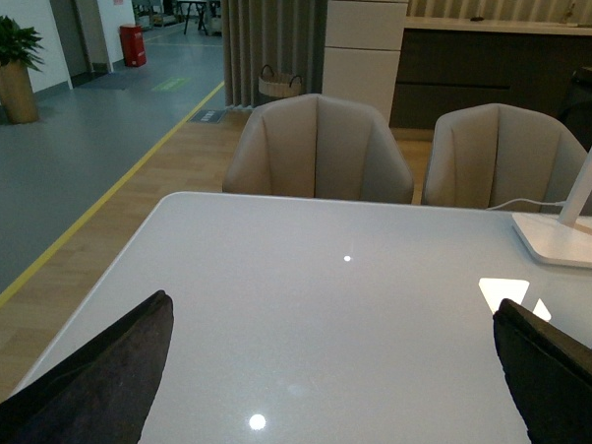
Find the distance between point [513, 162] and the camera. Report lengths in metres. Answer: around 0.916 metres
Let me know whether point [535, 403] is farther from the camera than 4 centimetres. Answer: yes
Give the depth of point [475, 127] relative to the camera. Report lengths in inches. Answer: around 35.8 inches
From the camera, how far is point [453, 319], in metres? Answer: around 0.570 metres
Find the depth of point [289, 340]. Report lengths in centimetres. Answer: around 52.6 centimetres
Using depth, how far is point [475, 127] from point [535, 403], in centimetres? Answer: around 94.0 centimetres
